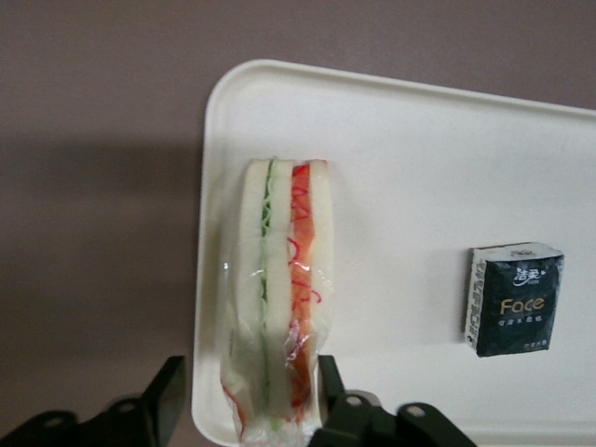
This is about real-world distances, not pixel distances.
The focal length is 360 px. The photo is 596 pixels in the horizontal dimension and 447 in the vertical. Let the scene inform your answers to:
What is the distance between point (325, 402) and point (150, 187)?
0.17m

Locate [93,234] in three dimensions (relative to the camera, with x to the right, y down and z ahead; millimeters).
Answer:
(-131, 4, 227)

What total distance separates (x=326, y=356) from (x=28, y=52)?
224mm

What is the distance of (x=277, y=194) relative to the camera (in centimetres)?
16.5

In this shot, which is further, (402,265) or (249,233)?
(402,265)

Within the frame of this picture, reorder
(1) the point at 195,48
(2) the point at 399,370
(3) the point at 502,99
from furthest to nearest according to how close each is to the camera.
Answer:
(2) the point at 399,370, (3) the point at 502,99, (1) the point at 195,48

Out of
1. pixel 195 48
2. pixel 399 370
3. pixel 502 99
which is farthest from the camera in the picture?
pixel 399 370

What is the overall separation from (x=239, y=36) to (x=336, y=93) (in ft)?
0.21

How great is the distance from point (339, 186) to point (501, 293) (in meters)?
0.13

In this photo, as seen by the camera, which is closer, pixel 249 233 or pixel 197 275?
pixel 249 233

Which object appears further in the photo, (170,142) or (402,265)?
(402,265)

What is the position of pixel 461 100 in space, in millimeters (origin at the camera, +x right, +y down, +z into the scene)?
(102, -81, 228)

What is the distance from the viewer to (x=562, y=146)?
0.24m

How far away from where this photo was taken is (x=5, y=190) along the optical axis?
215mm

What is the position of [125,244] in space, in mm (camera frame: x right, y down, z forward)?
(-113, 11, 231)

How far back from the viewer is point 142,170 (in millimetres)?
220

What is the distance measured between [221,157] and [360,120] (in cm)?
9.0

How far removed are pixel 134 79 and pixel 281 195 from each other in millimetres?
119

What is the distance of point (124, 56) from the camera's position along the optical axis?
203 mm

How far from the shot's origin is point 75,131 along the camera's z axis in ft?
0.69

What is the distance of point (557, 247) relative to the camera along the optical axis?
0.26m

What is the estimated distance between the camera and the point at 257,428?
6.13 inches

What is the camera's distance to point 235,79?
211 mm
